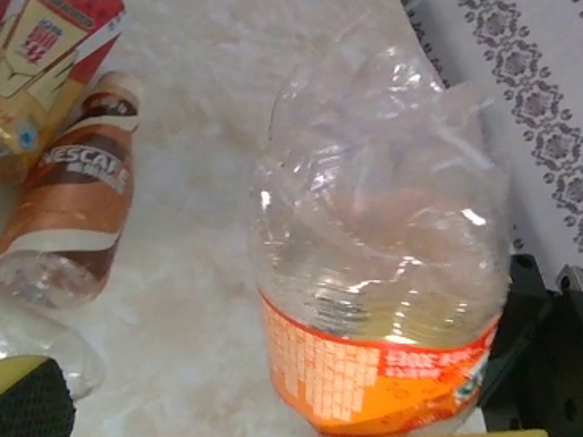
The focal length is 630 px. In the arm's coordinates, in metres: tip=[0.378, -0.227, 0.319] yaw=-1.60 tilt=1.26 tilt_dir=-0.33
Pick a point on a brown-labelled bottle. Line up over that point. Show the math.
Brown-labelled bottle: at (72, 192)
Going straight down, the gripper lands: below the image
Gap right in the image ≈ -0.001 m
Gap up in the image ≈ 0.165 m
Image right, in the arm's axes = (cos(yaw), sin(yaw)) = (cos(-1.60), sin(-1.60)) = (-0.029, -1.000)
Image up, in the arm's axes = (-sin(yaw), cos(yaw)) = (1.000, -0.029)
Move = gap right × image right + gap up × image up = -0.001 × (-0.029, -1.000) + 0.165 × (1.000, -0.029) = (0.165, -0.004) m
Target = tip + move = (0.378, -0.227) + (0.165, -0.004) = (0.543, -0.231) m
Distance to move = √(0.165² + (-0.004)²) = 0.165 m
Already lined up (within 0.02 m)? 0.165 ≥ 0.02, so no
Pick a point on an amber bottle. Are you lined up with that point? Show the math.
Amber bottle: at (16, 65)
Going straight down, the gripper lands: below the image
Gap right in the image ≈ -0.052 m
Gap up in the image ≈ 0.220 m
Image right, in the arm's axes = (cos(yaw), sin(yaw)) = (cos(-1.60), sin(-1.60)) = (-0.029, -1.000)
Image up, in the arm's axes = (-sin(yaw), cos(yaw)) = (1.000, -0.029)
Move = gap right × image right + gap up × image up = -0.052 × (-0.029, -1.000) + 0.220 × (1.000, -0.029) = (0.222, 0.046) m
Target = tip + move = (0.378, -0.227) + (0.222, 0.046) = (0.600, -0.181) m
Distance to move = √(0.222² + 0.046²) = 0.227 m
Lined up (within 0.02 m)? 0.227 ≥ 0.02, so no
